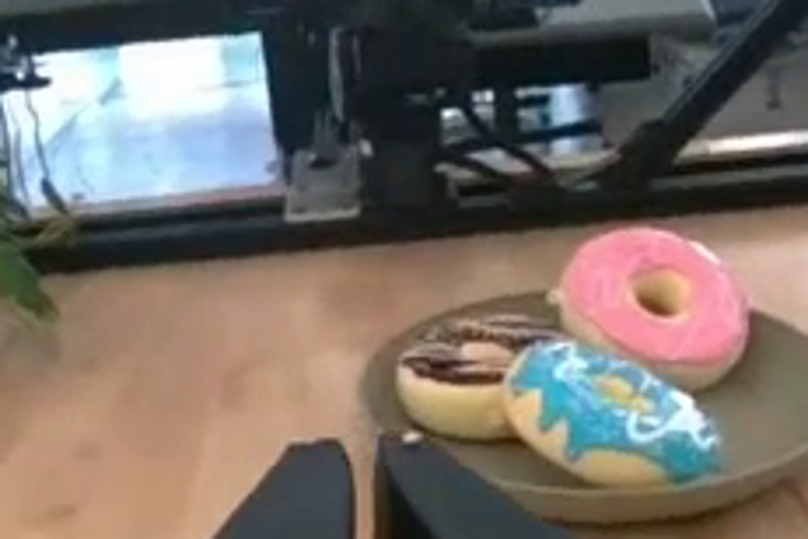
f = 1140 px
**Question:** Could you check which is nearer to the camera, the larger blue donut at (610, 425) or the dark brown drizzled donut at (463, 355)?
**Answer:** the larger blue donut

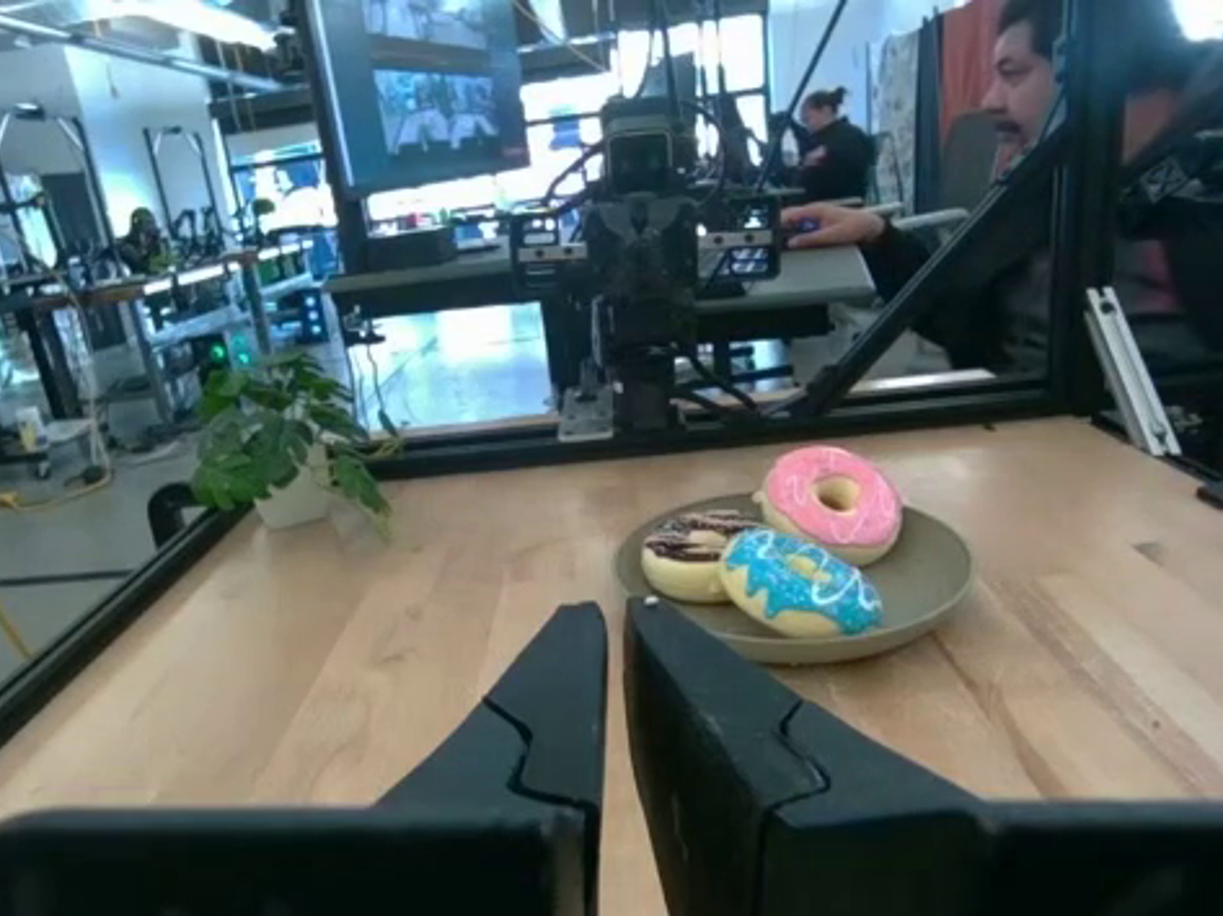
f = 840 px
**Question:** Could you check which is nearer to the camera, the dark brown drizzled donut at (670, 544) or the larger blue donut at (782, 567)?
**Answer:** the larger blue donut

